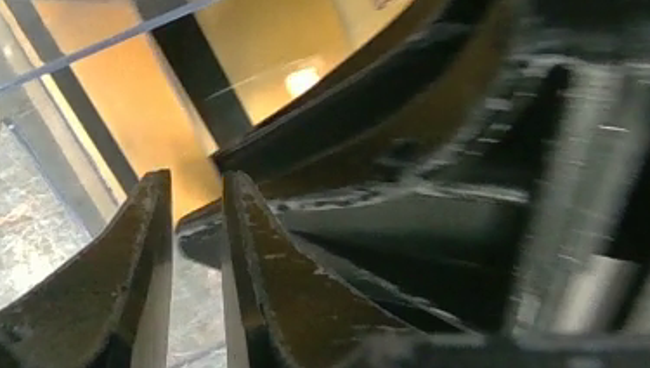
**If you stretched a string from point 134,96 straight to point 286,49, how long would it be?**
4.7 cm

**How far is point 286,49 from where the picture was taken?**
21.9 cm

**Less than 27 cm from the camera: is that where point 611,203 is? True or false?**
true

